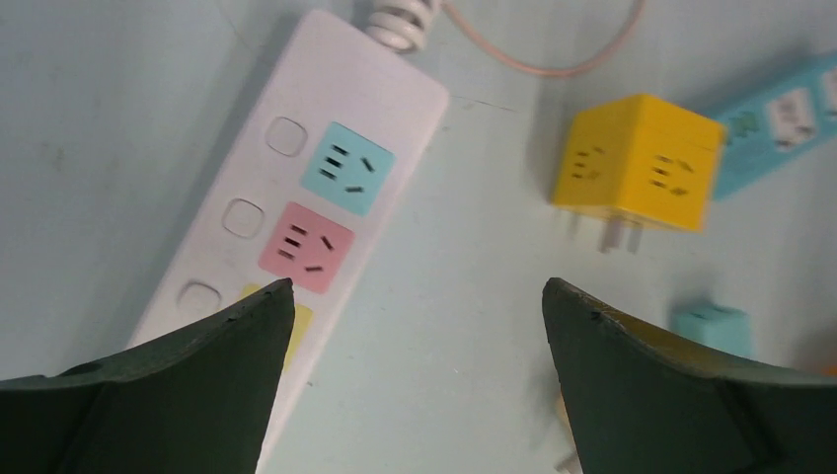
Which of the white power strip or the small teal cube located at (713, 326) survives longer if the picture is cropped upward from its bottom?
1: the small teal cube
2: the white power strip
2
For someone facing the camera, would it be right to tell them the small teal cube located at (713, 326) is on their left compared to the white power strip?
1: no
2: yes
2
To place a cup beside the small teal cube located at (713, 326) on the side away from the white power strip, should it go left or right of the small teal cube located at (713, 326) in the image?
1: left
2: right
2
